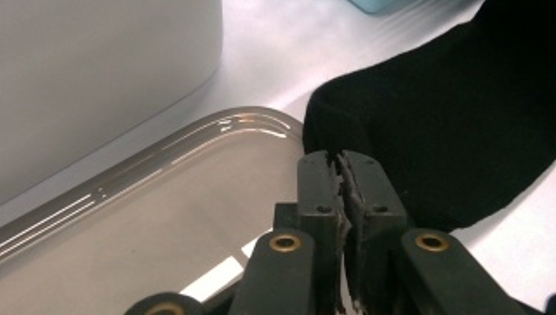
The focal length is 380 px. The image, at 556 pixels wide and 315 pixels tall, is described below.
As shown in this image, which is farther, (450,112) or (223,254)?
(450,112)

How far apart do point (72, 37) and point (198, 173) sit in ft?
0.207

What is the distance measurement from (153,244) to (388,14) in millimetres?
165

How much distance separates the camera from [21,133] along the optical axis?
12.2 centimetres

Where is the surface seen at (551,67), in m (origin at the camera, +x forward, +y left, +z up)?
(0.174, -0.132, 0.044)

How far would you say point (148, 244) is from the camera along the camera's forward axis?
0.136m

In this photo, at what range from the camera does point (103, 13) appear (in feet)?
0.362

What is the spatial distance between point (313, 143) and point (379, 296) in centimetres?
9.1

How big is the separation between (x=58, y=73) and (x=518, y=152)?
173mm

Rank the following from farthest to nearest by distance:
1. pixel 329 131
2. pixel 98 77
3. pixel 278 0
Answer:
pixel 278 0, pixel 329 131, pixel 98 77

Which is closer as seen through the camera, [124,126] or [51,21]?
[51,21]

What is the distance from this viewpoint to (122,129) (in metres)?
0.155

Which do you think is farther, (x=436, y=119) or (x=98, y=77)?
(x=436, y=119)

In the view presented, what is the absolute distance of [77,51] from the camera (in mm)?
114

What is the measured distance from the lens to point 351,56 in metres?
0.187

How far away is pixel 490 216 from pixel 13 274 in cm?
17.4

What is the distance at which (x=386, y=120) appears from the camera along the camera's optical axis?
16.0 centimetres

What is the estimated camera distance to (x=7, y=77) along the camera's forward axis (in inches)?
4.16

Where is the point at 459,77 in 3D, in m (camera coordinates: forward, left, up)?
(0.175, -0.086, 0.038)

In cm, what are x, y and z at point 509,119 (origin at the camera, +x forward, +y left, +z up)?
(16.2, -10.3, 1.7)

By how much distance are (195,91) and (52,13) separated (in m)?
0.075

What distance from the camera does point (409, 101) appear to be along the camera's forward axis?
166 mm

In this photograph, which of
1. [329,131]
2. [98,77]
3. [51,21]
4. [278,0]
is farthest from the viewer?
[278,0]
